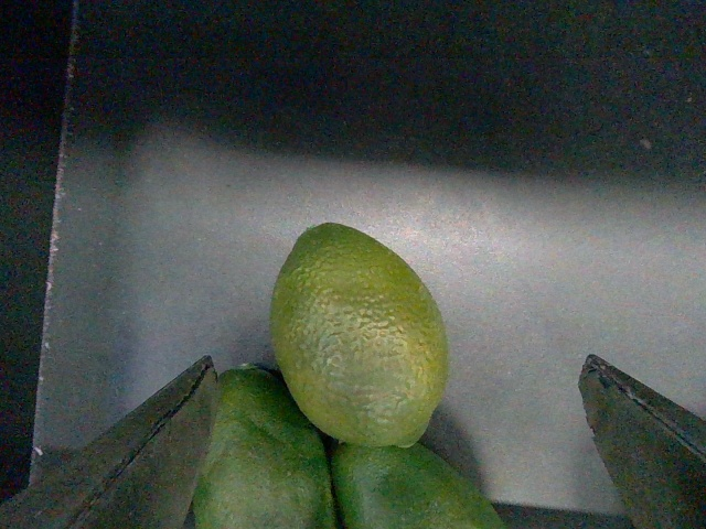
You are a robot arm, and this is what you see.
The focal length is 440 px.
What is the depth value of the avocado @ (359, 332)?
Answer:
Roughly 14.0 centimeters.
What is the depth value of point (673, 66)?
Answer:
Roughly 19.9 centimeters.
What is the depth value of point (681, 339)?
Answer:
Roughly 20.1 centimeters.
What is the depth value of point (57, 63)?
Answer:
Roughly 20.1 centimeters.
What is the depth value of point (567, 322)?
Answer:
Roughly 20.2 centimeters.
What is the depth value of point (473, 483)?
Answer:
Roughly 20.3 centimeters.
